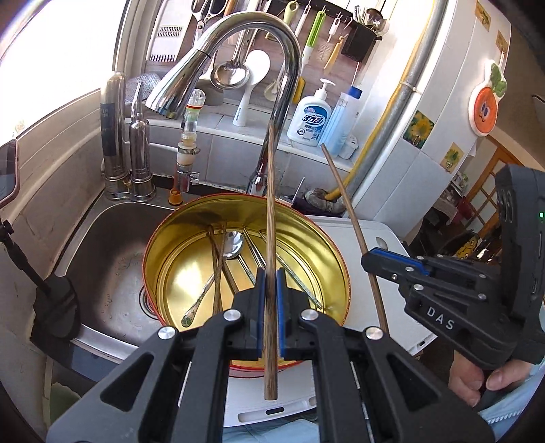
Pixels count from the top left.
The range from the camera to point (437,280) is 102 millimeters.
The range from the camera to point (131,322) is 363 millimeters.
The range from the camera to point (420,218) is 585 millimeters.
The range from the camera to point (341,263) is 292 millimeters.
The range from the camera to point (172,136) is 450 millimeters.
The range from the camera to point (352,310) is 334 millimeters.
